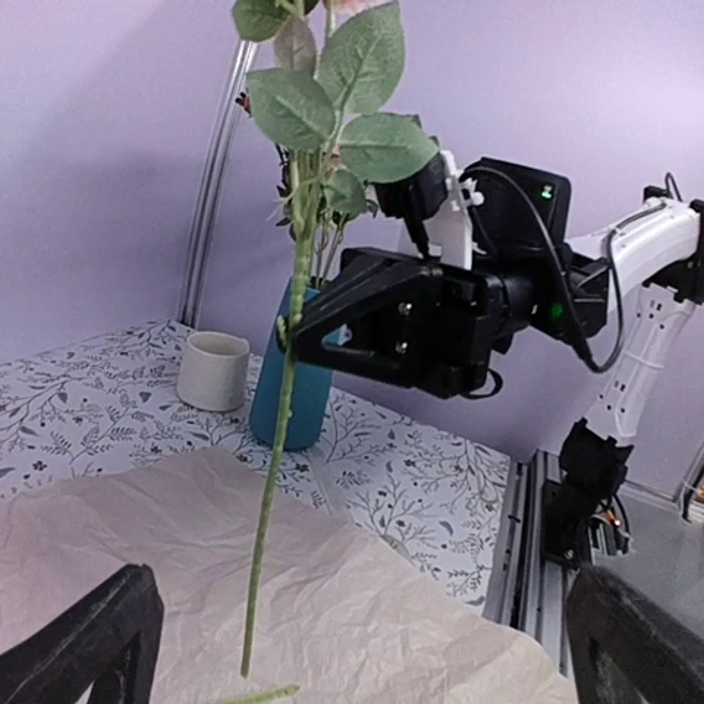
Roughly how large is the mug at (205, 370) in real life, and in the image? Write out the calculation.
Actual span ≈ 9.1 cm
Endpoints: (181, 367), (245, 375)
Span in the image = sqrt((245 - 181)^2 + (375 - 367)^2) = 64 px
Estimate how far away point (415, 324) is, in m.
0.257
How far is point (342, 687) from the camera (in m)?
0.318
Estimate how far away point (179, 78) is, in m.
0.726
